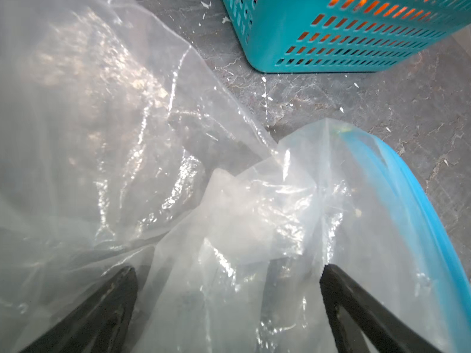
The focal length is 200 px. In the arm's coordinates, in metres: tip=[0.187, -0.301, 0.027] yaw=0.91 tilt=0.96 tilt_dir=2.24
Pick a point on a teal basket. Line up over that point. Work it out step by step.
Teal basket: pixel (301, 35)
Spot straight below the gripper: (220, 278)
Offset right in the picture ≈ 0.047 m
Offset up in the picture ≈ 0.150 m
Picture right, in the arm's axes = (cos(yaw), sin(yaw)) = (cos(0.91), sin(0.91)) = (0.614, 0.790)
Picture up, in the arm's axes = (-sin(yaw), cos(yaw)) = (-0.790, 0.614)
Move = offset right × picture right + offset up × picture up = 0.047 × (0.614, 0.790) + 0.150 × (-0.790, 0.614) = (-0.090, 0.129) m
New position = tip + move = (0.187, -0.301) + (-0.090, 0.129) = (0.097, -0.172) m
Length of the move = √((-0.090)² + 0.129²) = 0.157 m
Lined up before moving (within 0.02 m)? 0.157 ≥ 0.02, so no
